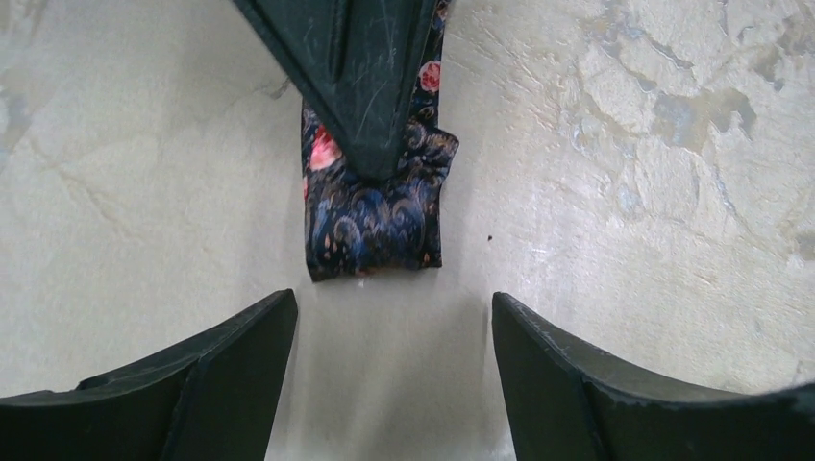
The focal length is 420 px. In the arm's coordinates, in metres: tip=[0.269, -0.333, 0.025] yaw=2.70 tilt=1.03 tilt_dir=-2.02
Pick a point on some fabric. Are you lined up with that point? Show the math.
Fabric: pixel (372, 220)
Spot straight below the gripper: (392, 301)
Offset right in the picture ≈ -0.006 m
Offset up in the picture ≈ 0.025 m
Picture right, in the arm's axes = (cos(yaw), sin(yaw)) = (cos(2.70), sin(2.70)) = (-0.904, 0.427)
Picture up, in the arm's axes = (-sin(yaw), cos(yaw)) = (-0.427, -0.904)
Move = offset right × picture right + offset up × picture up = -0.006 × (-0.904, 0.427) + 0.025 × (-0.427, -0.904) = (-0.005, -0.025) m
New position = tip + move = (0.269, -0.333) + (-0.005, -0.025) = (0.264, -0.358) m
Distance to move = √((-0.005)² + (-0.025)²) = 0.025 m
Lined up (within 0.02 m)? 0.025 ≥ 0.02, so no
